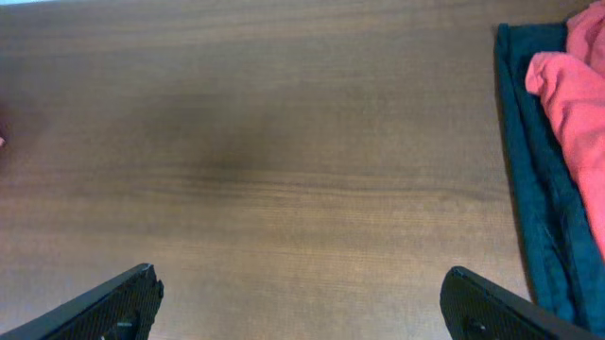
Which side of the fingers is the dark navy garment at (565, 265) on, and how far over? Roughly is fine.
Right by 10 in.
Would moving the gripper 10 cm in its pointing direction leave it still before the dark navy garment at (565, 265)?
Yes.
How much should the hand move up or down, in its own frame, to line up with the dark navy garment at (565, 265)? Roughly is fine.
Down by 5 in.
